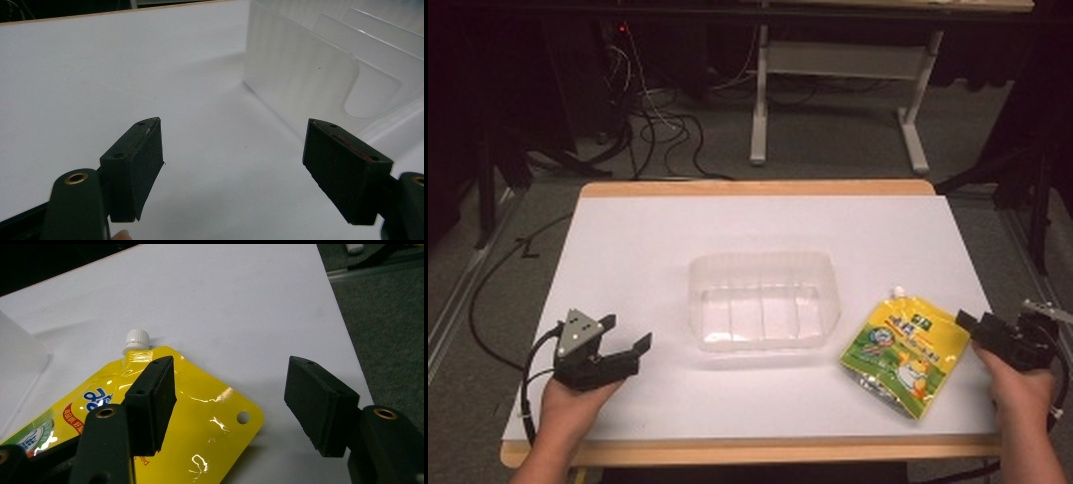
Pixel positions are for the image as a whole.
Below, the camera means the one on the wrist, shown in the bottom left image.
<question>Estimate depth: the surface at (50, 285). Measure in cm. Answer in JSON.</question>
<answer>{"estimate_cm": 42.2}</answer>
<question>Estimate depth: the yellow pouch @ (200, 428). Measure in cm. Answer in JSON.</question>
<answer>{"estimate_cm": 13.5}</answer>
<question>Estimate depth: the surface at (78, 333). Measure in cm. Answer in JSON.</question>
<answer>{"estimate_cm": 27.4}</answer>
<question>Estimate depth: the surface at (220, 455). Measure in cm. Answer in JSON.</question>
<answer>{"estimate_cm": 12.3}</answer>
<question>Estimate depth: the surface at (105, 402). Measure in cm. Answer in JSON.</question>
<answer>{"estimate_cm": 17.0}</answer>
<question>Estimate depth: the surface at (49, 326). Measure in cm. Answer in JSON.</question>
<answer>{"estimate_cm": 31.5}</answer>
